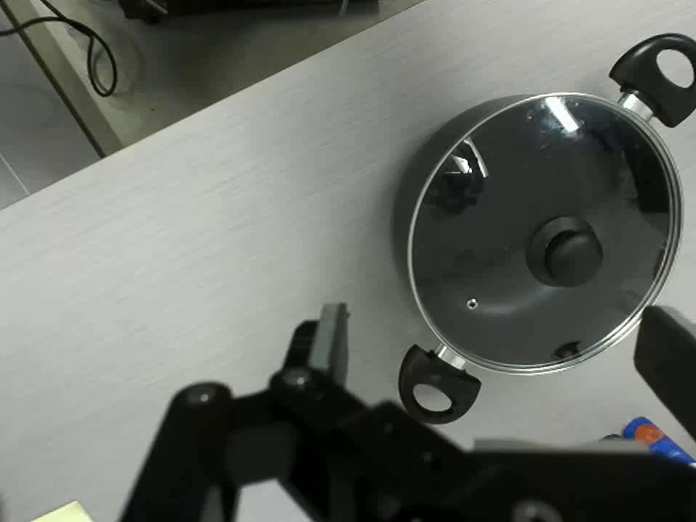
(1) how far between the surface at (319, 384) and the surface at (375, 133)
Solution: Approx. 0.439 m
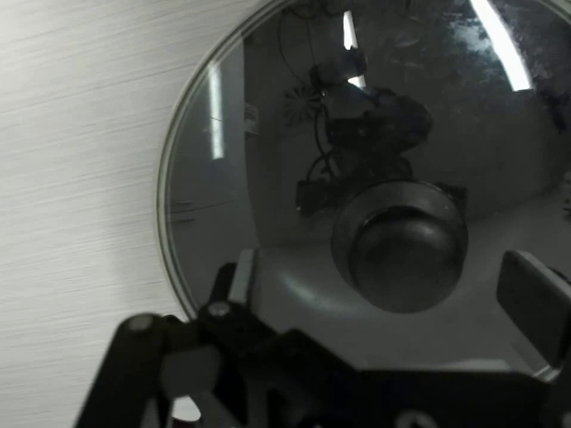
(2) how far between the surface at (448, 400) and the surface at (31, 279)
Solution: Approx. 0.425 m
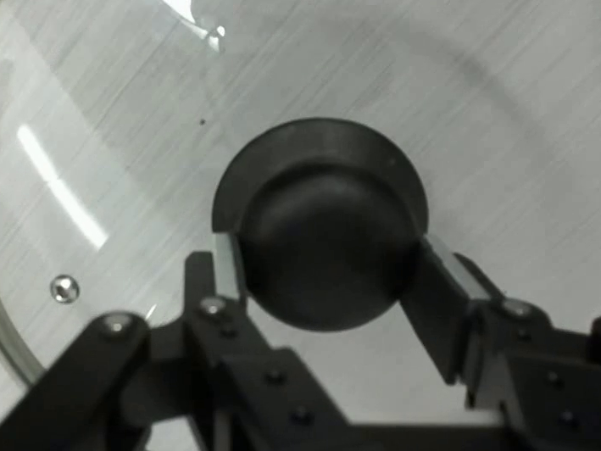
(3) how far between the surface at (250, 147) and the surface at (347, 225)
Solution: Approx. 0.039 m
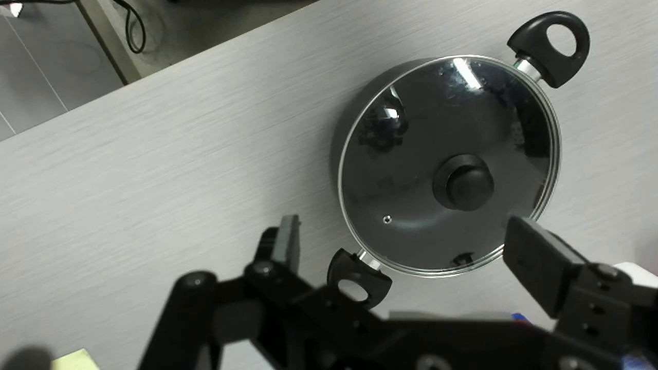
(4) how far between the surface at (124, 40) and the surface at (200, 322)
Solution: Approx. 1.475 m
